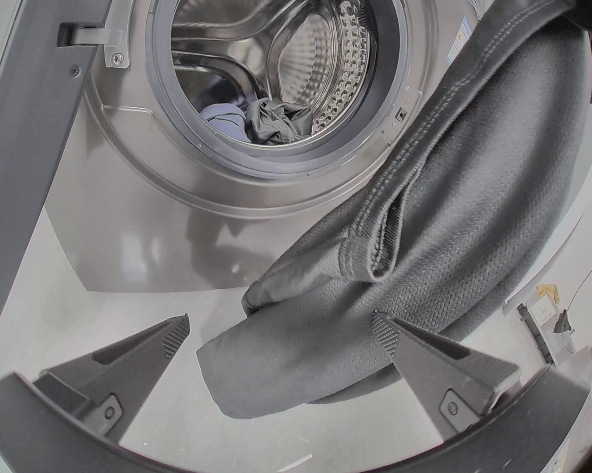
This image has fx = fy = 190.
Q1. How far from the camera would you say the point at 194,138 is? [inches]
A1. I'd say 7 inches.

Q2. The point at 271,79 or the point at 98,230: which one is nearer the camera?
A2. The point at 98,230, by the look of it.

Q3. Is the point at 294,128 farther from the camera than the point at 215,201? Yes or no?
A3. Yes

Q4. Which has the lower depth value, the point at 239,317 or the point at 176,158?
A4. The point at 176,158, I think.

